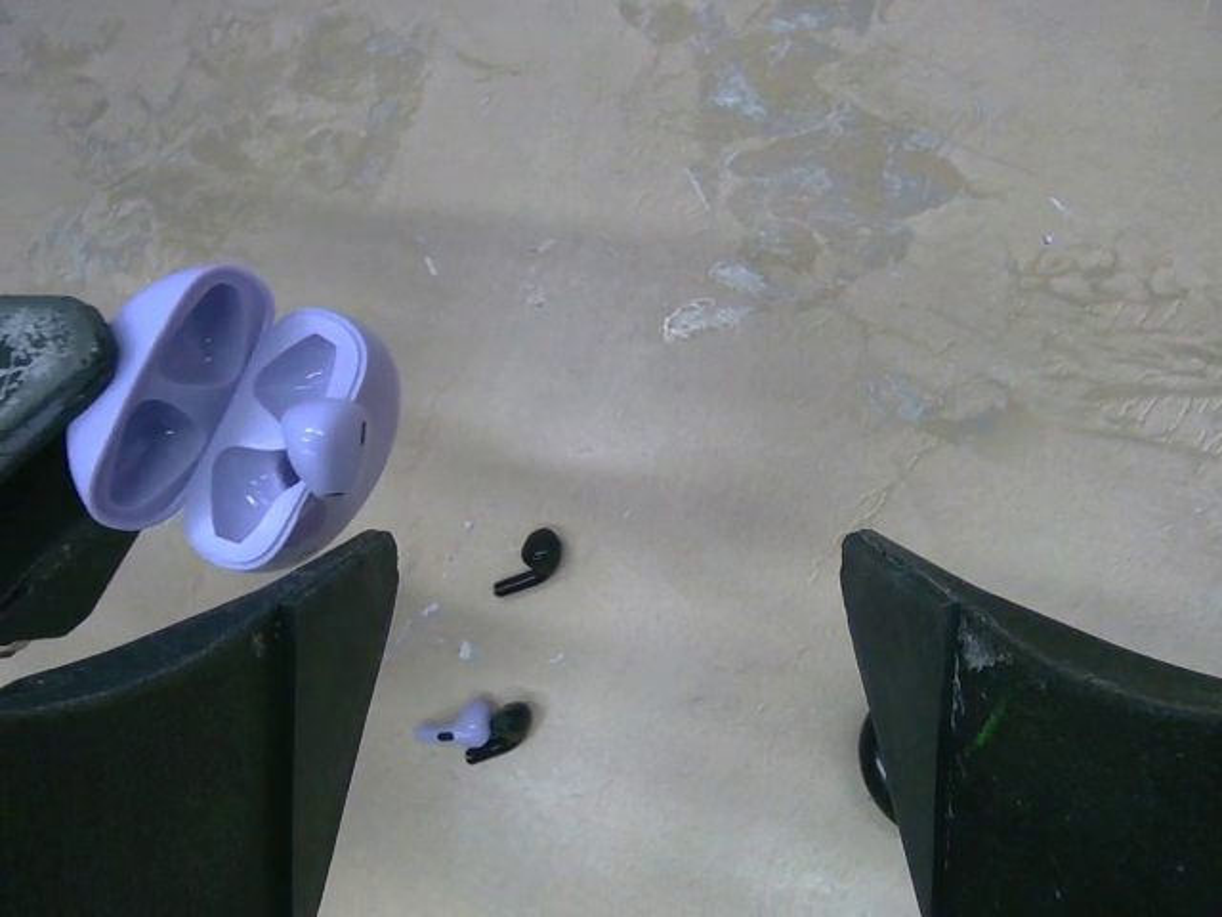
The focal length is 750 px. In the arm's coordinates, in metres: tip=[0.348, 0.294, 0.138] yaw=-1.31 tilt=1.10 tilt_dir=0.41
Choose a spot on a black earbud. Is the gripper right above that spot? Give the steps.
Black earbud: pixel (541, 553)
Spot straight below the gripper: (719, 574)
Offset right in the image ≈ -0.062 m
Offset up in the image ≈ 0.008 m
Image right, in the arm's axes = (cos(yaw), sin(yaw)) = (cos(-1.31), sin(-1.31)) = (0.258, -0.966)
Image up, in the arm's axes = (-sin(yaw), cos(yaw)) = (0.966, 0.258)
Move = offset right · image right + offset up · image up = -0.062 · (0.258, -0.966) + 0.008 · (0.966, 0.258) = (-0.008, 0.062) m
Target = tip + move = (0.348, 0.294) + (-0.008, 0.062) = (0.340, 0.356) m
Length of the move = √((-0.008)² + 0.062²) = 0.063 m
Lined up (within 0.02 m)? 0.063 ≥ 0.02, so no
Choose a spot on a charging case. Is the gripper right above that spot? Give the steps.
Charging case: pixel (180, 434)
Spot straight below the gripper: (719, 574)
Offset right in the image ≈ -0.065 m
Offset up in the image ≈ 0.017 m
Image right, in the arm's axes = (cos(yaw), sin(yaw)) = (cos(-1.31), sin(-1.31)) = (0.258, -0.966)
Image up, in the arm's axes = (-sin(yaw), cos(yaw)) = (0.966, 0.258)
Move = offset right · image right + offset up · image up = -0.065 · (0.258, -0.966) + 0.017 · (0.966, 0.258) = (0.000, 0.067) m
Target = tip + move = (0.348, 0.294) + (0.000, 0.067) = (0.348, 0.361) m
Length of the move = √(0.000² + 0.067²) = 0.067 m
Lined up (within 0.02 m)? 0.067 ≥ 0.02, so no
